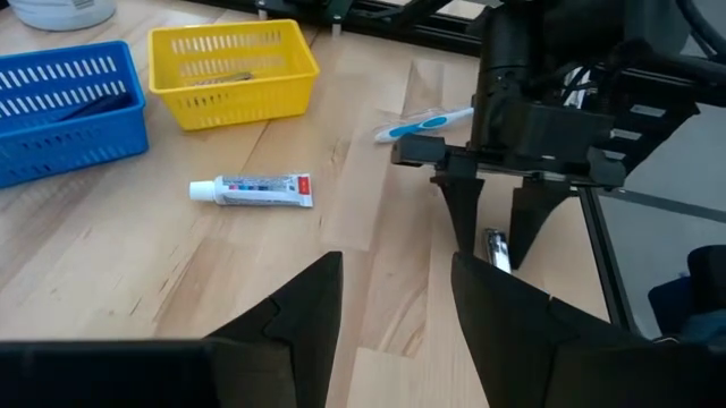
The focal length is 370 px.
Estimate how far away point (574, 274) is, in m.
0.32
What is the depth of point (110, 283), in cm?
26.5
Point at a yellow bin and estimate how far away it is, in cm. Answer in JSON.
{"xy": [233, 71], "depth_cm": 42.8}
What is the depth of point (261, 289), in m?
0.28
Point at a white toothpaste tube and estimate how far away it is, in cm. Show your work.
Position in the image: (233, 190)
Endpoints: (190, 190), (311, 190)
Span in the image = 311 - 190 = 121 px
Physical span ≈ 10.1 cm
Distance = focal length * physical span / span in the image = 370 * 10.1 / 121 = 30.9 cm
